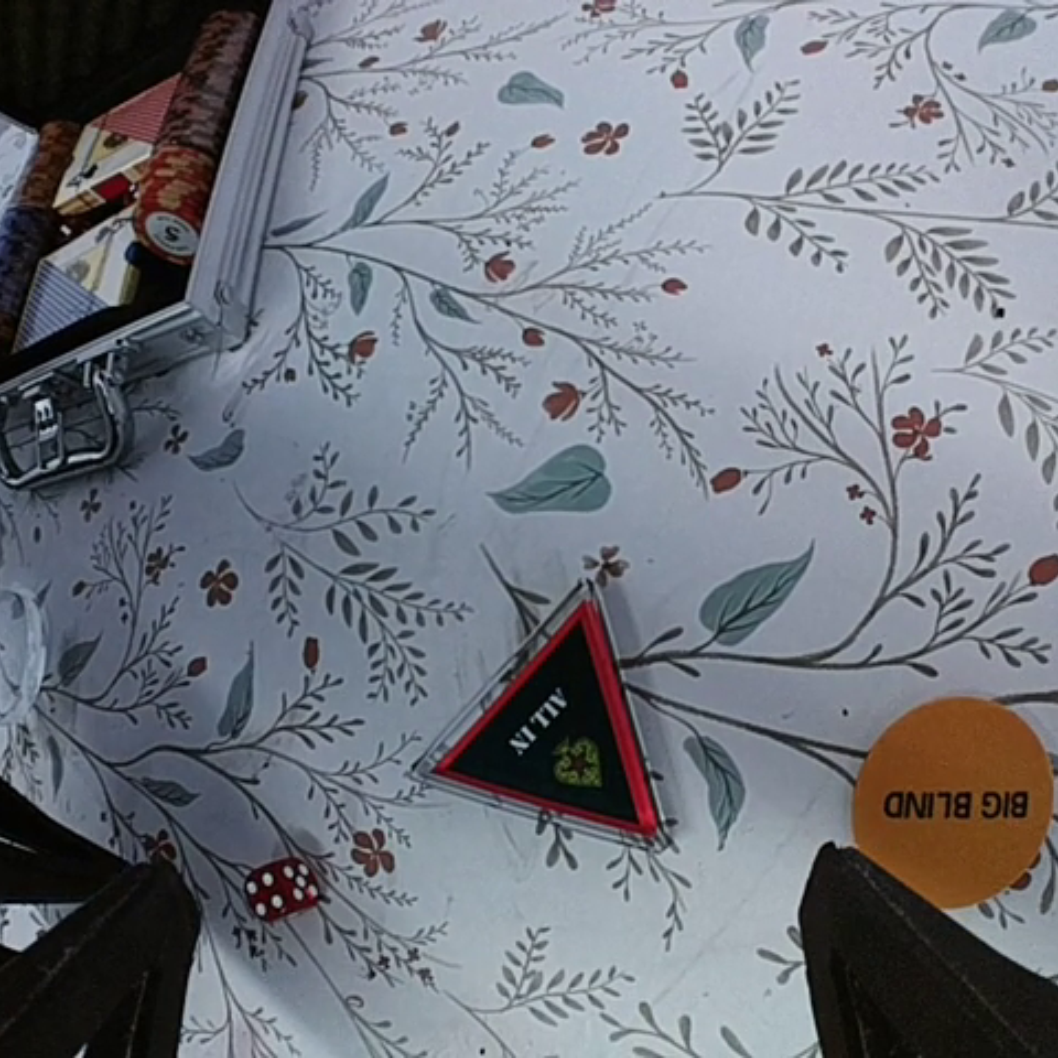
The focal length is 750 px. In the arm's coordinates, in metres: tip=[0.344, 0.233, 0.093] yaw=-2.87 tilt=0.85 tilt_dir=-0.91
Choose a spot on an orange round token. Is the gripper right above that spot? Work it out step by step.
Orange round token: at (955, 801)
Spot straight below the gripper: (636, 846)
Gap right in the picture ≈ 0.076 m
Gap up in the picture ≈ 0.003 m
Picture right, in the arm's axes = (cos(yaw), sin(yaw)) = (cos(-2.87), sin(-2.87)) = (-0.963, -0.268)
Picture up, in the arm's axes = (-sin(yaw), cos(yaw)) = (0.268, -0.963)
Move = gap right × picture right + gap up × picture up = 0.076 × (-0.963, -0.268) + 0.003 × (0.268, -0.963) = (-0.072, -0.023) m
Goal = tip + move = (0.344, 0.233) + (-0.072, -0.023) = (0.272, 0.210) m
Length of the move = √((-0.072)² + (-0.023)²) = 0.076 m
Lined up (within 0.02 m)? 0.076 ≥ 0.02, so no
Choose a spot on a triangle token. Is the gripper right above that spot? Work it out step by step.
Triangle token: at (558, 732)
Spot straight below the gripper: (636, 846)
Gap right in the picture ≈ -0.018 m
Gap up in the picture ≈ 0.029 m
Picture right, in the arm's axes = (cos(yaw), sin(yaw)) = (cos(-2.87), sin(-2.87)) = (-0.963, -0.268)
Picture up, in the arm's axes = (-sin(yaw), cos(yaw)) = (0.268, -0.963)
Move = gap right × picture right + gap up × picture up = -0.018 × (-0.963, -0.268) + 0.029 × (0.268, -0.963) = (0.025, -0.023) m
Goal = tip + move = (0.344, 0.233) + (0.025, -0.023) = (0.369, 0.210) m
Length of the move = √(0.025² + (-0.023)²) = 0.034 m
Lined up (within 0.02 m)? 0.034 ≥ 0.02, so no
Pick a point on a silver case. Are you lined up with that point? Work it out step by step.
Silver case: at (243, 210)
Spot straight below the gripper: (636, 846)
Gap right in the picture ≈ -0.132 m
Gap up in the picture ≈ 0.232 m
Picture right, in the arm's axes = (cos(yaw), sin(yaw)) = (cos(-2.87), sin(-2.87)) = (-0.963, -0.268)
Picture up, in the arm's axes = (-sin(yaw), cos(yaw)) = (0.268, -0.963)
Move = gap right × picture right + gap up × picture up = -0.132 × (-0.963, -0.268) + 0.232 × (0.268, -0.963) = (0.189, -0.188) m
Goal = tip + move = (0.344, 0.233) + (0.189, -0.188) = (0.533, 0.045) m
Length of the move = √(0.189² + (-0.188)²) = 0.267 m
Lined up (within 0.02 m)? 0.267 ≥ 0.02, so no
